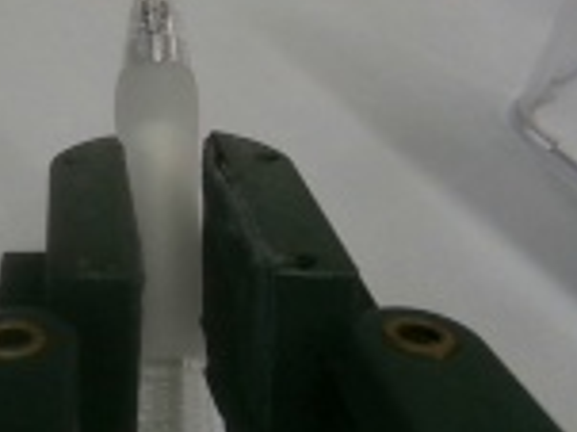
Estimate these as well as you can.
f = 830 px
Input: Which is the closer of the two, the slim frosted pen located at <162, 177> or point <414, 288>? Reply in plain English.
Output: The closer one is the slim frosted pen located at <162, 177>.
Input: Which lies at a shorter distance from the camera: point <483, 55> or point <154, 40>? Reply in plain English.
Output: Point <154, 40> is closer to the camera.
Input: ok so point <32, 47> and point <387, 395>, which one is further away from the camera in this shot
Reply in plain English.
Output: Farther: point <32, 47>
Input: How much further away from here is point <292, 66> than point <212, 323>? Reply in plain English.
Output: Point <292, 66> is 11.0 cm farther back.
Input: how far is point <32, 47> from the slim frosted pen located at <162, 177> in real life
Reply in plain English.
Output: I get 12.0 cm.
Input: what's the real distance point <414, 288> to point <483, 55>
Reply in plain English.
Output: Roughly 6.3 cm.
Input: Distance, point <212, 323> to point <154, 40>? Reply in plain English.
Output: Somewhere around 3.6 cm.
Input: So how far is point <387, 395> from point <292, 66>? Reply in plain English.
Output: Roughly 14.2 cm.
